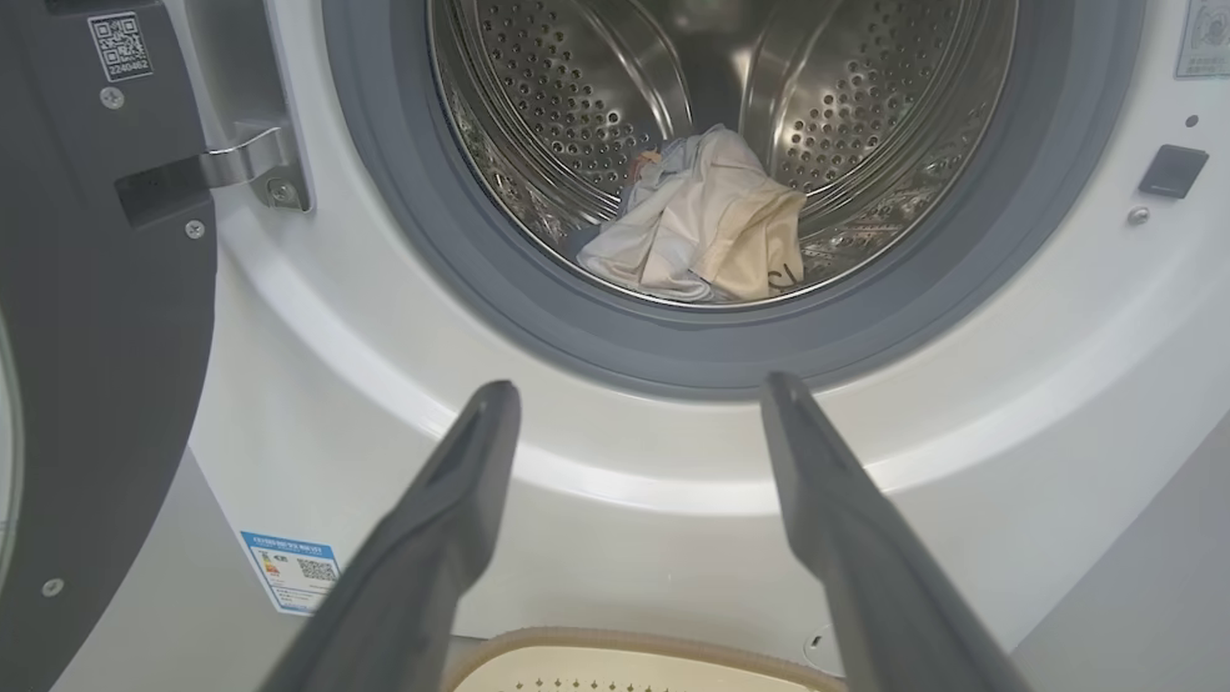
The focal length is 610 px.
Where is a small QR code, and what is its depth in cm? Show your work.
Pixel: (116, 30)
Opposite edges: (111, 15), (129, 78)
Size in the image = √((129 - 111)² + (78 - 15)²) = 66 px
True size ≈ 1.9 cm
Distance from the camera = focal length · true size / size in the image = 610 · 1.9 / 66 = 17.6 cm
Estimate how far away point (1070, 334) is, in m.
0.285
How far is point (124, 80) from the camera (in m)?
0.188
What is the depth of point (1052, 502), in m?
0.327
